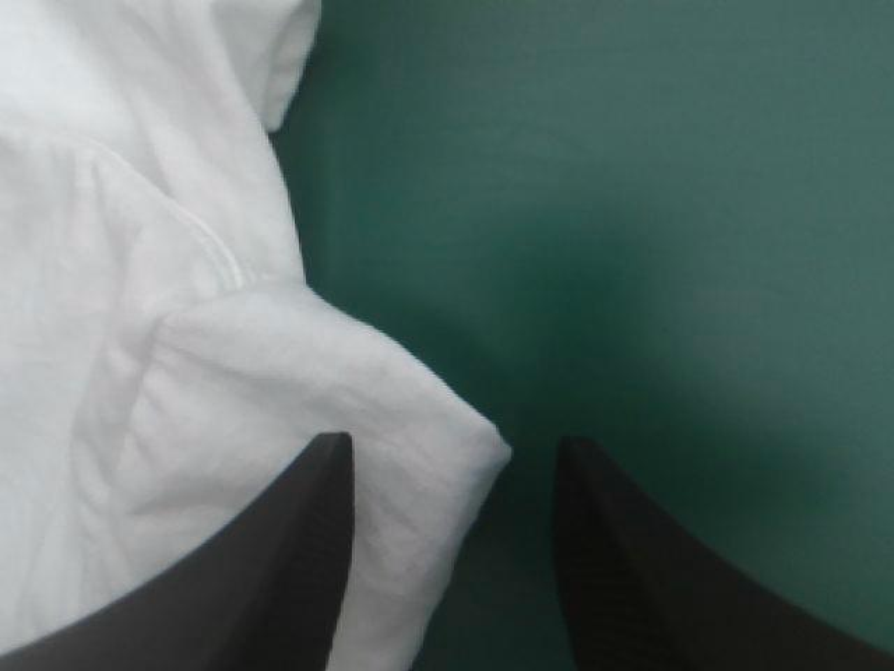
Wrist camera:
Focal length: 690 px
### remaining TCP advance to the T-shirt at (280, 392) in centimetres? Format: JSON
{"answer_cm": 0.8}

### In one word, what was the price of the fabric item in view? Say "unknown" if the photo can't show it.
Unknown

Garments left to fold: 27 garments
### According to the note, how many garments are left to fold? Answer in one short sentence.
There are 27 garments left to fold.

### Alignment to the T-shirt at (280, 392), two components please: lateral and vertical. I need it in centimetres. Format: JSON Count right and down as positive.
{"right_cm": -3.1, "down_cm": -1.4}

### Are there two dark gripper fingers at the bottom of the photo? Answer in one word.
Yes

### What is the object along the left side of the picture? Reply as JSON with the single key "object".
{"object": "white cloth"}

